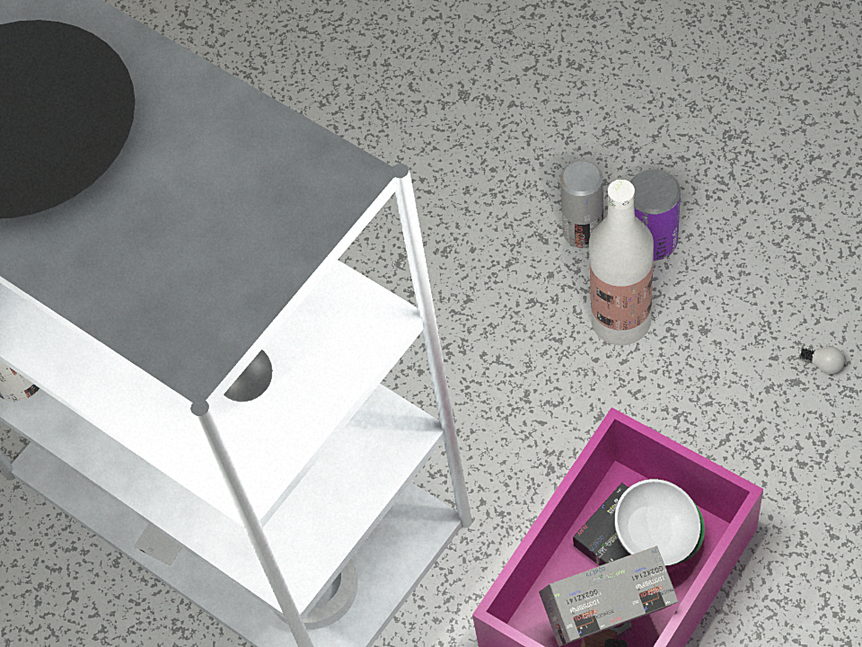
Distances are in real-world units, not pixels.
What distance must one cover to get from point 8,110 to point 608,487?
0.932 m

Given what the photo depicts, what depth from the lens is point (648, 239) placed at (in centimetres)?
220.7

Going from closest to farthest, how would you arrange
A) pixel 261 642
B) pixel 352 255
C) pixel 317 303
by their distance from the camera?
pixel 317 303, pixel 261 642, pixel 352 255

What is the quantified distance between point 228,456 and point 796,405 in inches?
37.54

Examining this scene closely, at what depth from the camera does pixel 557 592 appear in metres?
2.038

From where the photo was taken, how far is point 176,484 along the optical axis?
2.031 m

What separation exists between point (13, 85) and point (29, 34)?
0.166ft

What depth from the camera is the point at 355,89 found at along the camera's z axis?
2595 millimetres

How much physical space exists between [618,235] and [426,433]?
34.3 cm

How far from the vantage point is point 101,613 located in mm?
2255

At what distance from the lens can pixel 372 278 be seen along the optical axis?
2.447 meters

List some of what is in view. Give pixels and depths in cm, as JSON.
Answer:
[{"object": "bottle", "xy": [620, 270], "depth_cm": 220.5}, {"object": "box", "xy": [608, 596], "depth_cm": 204.2}]

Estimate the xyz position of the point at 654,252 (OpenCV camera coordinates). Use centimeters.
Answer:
(28.5, -9.0, 240.0)

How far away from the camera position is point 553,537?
2.200 meters

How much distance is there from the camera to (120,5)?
2.704 metres

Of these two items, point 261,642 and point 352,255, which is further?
point 352,255

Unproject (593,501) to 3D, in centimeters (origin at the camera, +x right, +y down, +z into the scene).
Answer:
(19.7, 21.5, 226.5)

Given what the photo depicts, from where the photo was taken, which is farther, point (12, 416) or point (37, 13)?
point (12, 416)
